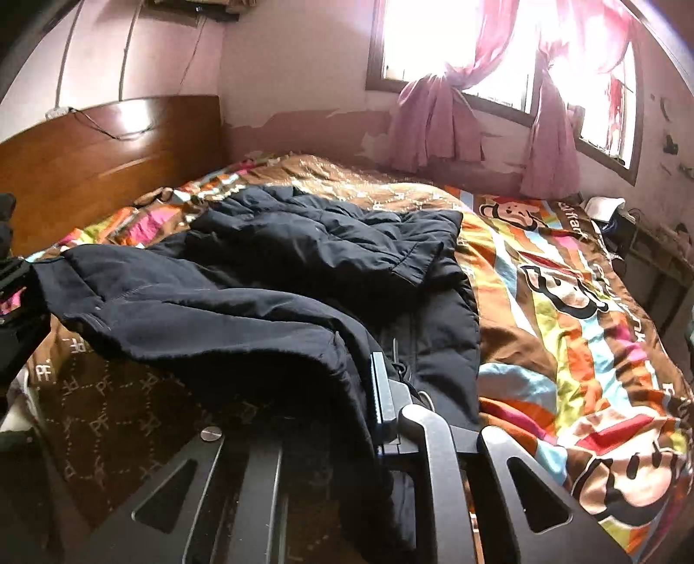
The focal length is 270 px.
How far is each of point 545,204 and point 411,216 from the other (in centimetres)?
101.3

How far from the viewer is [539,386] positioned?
0.27m

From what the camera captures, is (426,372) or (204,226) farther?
(204,226)

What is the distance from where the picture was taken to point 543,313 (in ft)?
1.54

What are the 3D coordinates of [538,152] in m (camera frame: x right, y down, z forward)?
(0.957, -0.703, 0.966)

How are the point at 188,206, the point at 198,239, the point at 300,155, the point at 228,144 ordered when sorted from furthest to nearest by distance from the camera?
the point at 228,144, the point at 300,155, the point at 188,206, the point at 198,239

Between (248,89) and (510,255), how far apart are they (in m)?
1.62

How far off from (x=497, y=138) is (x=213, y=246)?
4.497 feet

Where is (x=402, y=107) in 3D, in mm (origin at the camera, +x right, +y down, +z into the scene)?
(251, -881, 1053)

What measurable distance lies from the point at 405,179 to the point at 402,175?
0.06 meters

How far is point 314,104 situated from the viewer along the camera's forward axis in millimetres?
1193

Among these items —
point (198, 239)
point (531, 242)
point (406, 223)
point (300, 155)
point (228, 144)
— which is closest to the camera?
point (198, 239)

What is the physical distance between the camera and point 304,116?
1241 millimetres

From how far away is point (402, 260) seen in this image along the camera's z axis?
13.97 inches

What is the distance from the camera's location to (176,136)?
0.96 meters

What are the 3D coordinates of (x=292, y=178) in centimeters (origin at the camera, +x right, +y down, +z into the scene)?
(-22.6, -43.2, 95.7)

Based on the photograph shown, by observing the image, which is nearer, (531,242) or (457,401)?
(457,401)

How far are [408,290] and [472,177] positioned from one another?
118.5 cm

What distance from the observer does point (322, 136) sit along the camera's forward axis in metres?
1.29

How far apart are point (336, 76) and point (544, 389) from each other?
1.54m

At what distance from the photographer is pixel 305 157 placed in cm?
106.8

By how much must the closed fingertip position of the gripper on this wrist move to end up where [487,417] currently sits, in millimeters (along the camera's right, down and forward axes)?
(147, 100, 108)

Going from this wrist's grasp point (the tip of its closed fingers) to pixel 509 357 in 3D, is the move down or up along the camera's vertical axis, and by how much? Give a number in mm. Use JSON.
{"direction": "down", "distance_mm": 50}

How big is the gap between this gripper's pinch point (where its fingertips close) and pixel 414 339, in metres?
0.18

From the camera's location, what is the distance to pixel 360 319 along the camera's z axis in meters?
0.31

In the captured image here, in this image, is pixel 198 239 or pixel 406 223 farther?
pixel 406 223

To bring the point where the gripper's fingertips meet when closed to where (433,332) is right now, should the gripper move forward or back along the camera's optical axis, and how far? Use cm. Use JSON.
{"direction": "forward", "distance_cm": 16.7}
